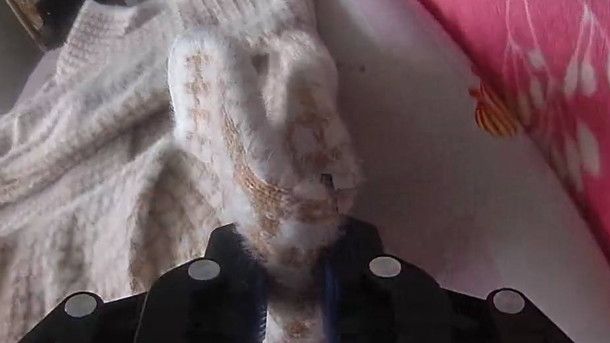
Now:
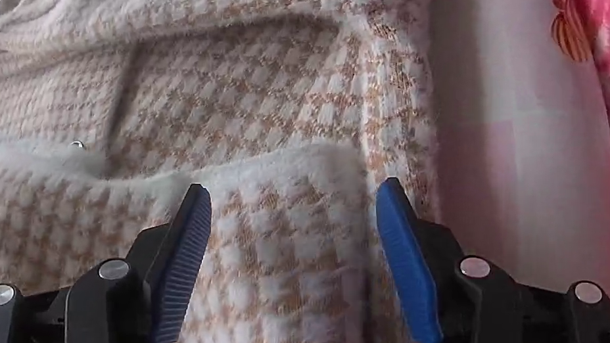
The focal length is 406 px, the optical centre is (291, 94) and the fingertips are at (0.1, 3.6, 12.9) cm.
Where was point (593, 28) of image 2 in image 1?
[512, 99]
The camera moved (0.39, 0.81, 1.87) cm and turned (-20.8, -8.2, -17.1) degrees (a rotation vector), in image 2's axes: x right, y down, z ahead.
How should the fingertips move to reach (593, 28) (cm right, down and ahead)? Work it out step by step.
In image 1: (512, 99)
Lens distortion: too large to triangulate
Depth by eye ≈ 16.0 cm
Right of the camera ≈ 15.2 cm
Down from the camera ≈ -3.3 cm
Offset = (right, down, depth) - fingertips = (15.2, -3.3, 16.0) - (0.1, 3.6, 12.9) = (15.1, -6.9, 3.1) cm
Is that point where the fingertips would close? no
